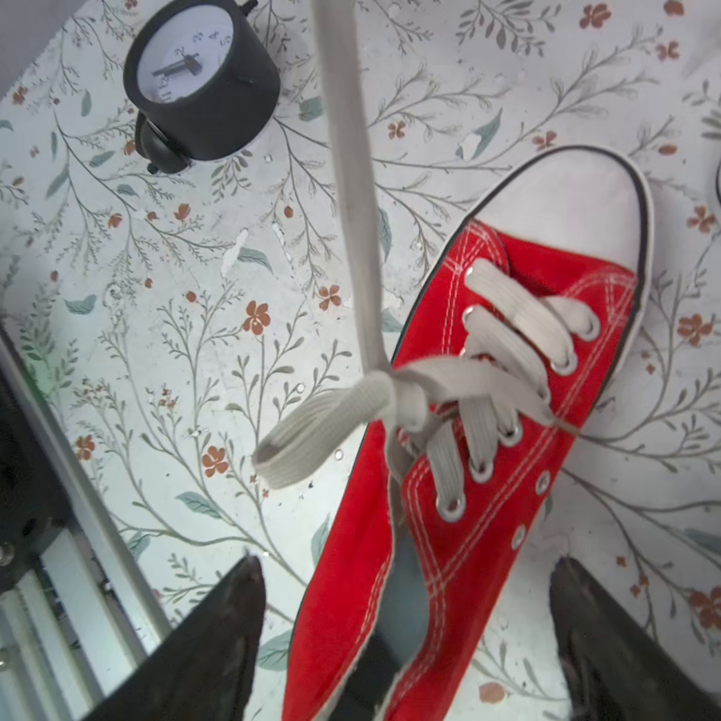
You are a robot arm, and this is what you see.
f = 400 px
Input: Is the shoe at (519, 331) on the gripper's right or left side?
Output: right
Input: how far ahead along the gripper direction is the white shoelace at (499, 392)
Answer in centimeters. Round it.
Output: 5 centimeters
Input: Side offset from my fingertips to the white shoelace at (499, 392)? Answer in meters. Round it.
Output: 0.03 meters right
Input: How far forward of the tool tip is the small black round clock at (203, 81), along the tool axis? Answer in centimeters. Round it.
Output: 22 centimeters
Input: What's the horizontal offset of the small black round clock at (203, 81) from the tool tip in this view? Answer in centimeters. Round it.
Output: 12 centimeters left
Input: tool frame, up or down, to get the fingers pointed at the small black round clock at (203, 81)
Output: up
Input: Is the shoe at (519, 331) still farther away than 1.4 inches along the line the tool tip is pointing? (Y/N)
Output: Y
